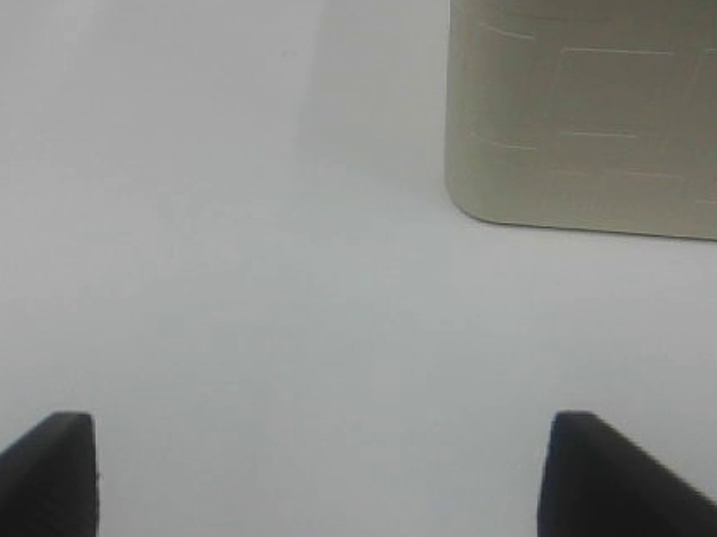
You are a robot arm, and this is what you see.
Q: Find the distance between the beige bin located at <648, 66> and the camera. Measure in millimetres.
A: About 367 mm from the camera.
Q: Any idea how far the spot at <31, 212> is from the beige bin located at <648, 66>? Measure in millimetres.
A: 330 mm
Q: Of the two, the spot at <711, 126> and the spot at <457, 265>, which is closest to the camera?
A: Closer: the spot at <711, 126>
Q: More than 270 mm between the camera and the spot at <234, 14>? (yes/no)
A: Yes
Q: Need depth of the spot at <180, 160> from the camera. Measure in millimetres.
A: That's 499 mm.
